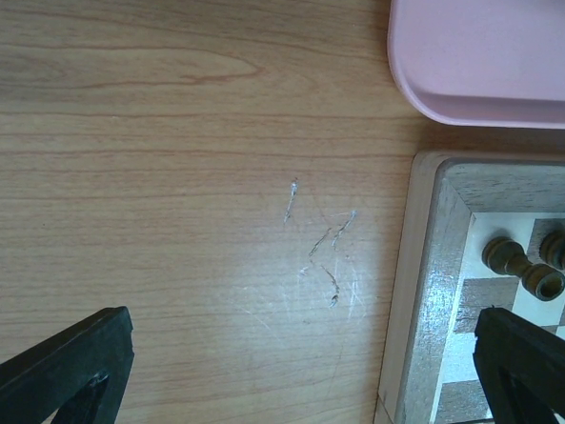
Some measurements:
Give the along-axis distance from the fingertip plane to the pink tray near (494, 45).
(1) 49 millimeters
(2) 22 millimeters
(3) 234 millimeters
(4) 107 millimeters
4
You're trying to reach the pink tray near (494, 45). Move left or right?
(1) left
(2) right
2
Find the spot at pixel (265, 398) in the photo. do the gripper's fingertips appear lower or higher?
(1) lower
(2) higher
2
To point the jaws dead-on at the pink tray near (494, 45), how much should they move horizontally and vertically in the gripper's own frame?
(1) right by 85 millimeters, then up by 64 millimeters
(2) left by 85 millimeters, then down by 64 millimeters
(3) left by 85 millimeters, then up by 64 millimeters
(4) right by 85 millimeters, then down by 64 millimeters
1
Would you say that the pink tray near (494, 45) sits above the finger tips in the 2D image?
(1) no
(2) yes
2
